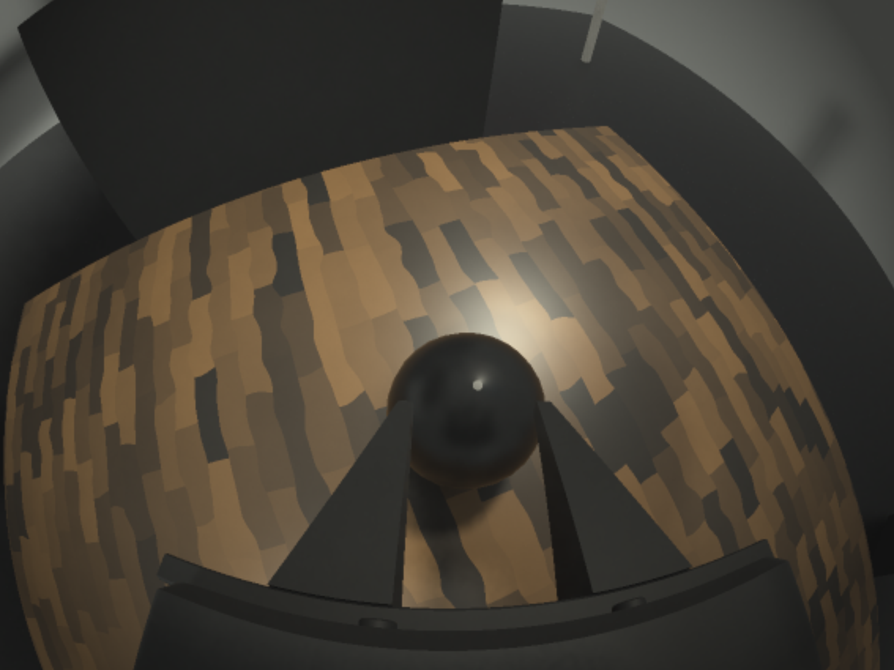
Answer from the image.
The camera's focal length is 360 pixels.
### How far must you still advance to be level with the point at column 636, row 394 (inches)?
2.7

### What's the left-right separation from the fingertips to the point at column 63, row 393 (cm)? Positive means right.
-28.8

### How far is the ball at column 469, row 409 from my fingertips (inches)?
0.9

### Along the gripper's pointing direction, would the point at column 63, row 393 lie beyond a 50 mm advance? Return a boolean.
false

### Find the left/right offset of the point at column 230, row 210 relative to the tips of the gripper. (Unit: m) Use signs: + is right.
-0.179

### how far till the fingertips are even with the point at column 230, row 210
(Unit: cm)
18.7

